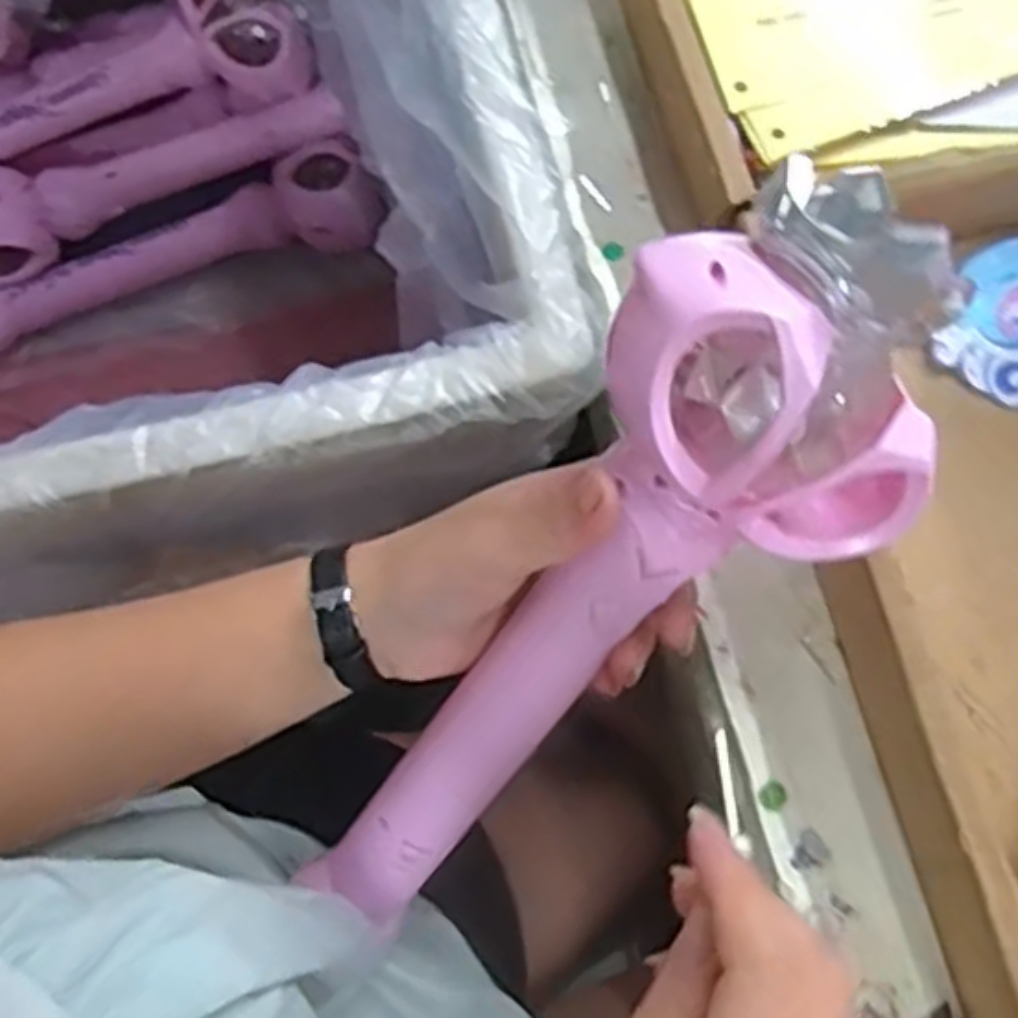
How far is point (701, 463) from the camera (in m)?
0.35
